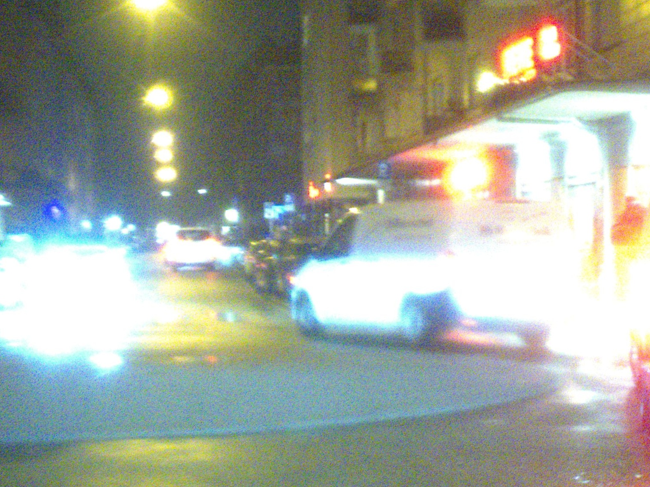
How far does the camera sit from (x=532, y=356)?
1709 cm

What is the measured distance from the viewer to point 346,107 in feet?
237

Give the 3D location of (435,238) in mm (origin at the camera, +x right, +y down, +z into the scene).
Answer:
(1329, -58, 17636)

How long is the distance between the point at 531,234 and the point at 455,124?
20.7 metres

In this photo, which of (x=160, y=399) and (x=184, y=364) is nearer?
(x=160, y=399)

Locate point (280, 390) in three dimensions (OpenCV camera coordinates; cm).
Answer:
(-38, 123, 1233)

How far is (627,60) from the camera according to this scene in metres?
24.9

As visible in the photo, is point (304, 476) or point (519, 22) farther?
point (519, 22)

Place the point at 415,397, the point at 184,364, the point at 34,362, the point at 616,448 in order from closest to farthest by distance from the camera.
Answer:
the point at 616,448, the point at 415,397, the point at 184,364, the point at 34,362

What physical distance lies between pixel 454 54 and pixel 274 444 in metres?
31.0

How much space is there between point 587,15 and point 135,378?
1642 cm

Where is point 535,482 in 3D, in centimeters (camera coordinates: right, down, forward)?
(123, 139, 857)

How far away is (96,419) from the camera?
35.6 ft

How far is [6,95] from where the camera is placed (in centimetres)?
6535

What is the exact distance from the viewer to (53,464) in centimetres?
925

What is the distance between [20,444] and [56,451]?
37 cm

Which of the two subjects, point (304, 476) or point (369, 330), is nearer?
point (304, 476)

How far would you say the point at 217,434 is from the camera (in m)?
10.2

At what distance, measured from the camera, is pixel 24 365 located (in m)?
14.9

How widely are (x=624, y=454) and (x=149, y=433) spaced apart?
3229 millimetres

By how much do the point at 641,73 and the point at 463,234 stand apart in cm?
810

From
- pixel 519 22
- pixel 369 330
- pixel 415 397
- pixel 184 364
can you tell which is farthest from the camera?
pixel 519 22

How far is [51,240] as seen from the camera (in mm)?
28848
